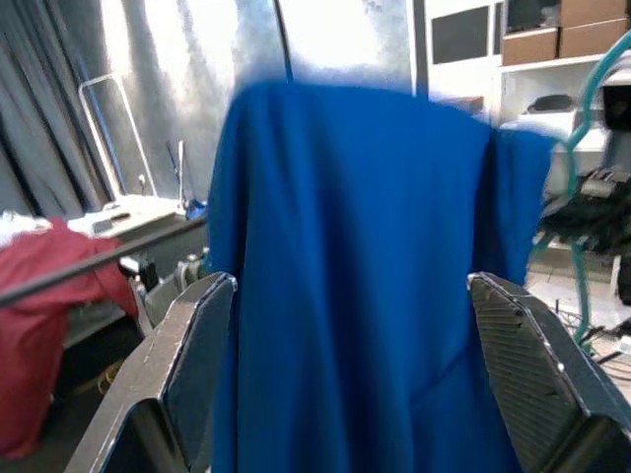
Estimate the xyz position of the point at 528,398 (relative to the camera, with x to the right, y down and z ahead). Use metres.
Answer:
(0.041, 0.032, 0.078)

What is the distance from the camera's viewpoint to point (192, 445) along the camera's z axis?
2.87 inches

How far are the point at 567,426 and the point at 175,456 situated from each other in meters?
0.07

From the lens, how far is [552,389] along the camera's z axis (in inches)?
2.78

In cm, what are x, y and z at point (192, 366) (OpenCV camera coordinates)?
(-2.4, 2.5, 7.5)

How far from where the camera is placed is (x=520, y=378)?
8.1 centimetres

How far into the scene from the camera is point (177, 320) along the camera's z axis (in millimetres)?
81

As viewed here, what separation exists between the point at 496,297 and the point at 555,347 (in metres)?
0.02

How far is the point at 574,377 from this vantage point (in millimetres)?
68

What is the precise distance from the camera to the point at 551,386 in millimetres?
71

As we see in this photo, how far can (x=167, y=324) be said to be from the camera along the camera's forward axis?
80 millimetres

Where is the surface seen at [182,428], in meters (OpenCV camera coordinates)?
(-0.024, 0.034, 0.070)

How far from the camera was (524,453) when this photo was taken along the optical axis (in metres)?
0.08

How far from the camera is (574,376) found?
0.224 ft
